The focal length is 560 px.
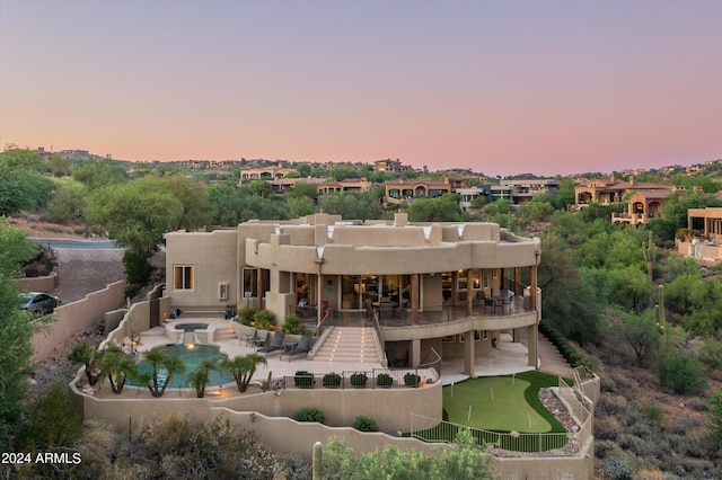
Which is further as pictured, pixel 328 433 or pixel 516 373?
pixel 516 373

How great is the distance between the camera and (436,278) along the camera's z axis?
1099 inches

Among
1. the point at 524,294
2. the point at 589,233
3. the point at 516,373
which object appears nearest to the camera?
the point at 516,373

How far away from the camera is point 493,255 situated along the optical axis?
2695 centimetres

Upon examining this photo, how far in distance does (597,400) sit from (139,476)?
64.0 ft

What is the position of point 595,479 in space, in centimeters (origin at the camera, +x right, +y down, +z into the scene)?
(764, 782, 1812)

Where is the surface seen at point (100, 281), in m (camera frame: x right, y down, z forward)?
(-16.85, 2.67, 36.00)

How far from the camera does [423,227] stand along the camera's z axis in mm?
32656

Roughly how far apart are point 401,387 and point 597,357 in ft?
67.4

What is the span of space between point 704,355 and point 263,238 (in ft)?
99.3

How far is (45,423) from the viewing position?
15305 millimetres

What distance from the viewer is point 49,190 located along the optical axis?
61.2 meters

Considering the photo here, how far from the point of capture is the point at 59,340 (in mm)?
24672

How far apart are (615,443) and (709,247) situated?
55.4 meters

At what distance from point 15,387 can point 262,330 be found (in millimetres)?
12108

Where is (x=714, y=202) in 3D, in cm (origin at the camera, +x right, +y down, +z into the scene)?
(5089, -544, 7994)

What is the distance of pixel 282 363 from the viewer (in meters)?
22.4

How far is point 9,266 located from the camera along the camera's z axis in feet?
66.4

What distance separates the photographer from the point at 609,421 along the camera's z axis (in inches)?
906

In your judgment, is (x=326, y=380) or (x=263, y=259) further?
(x=263, y=259)

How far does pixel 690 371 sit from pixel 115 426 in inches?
1184

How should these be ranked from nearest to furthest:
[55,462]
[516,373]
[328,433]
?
1. [55,462]
2. [328,433]
3. [516,373]

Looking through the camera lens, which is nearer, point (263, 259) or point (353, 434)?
point (353, 434)
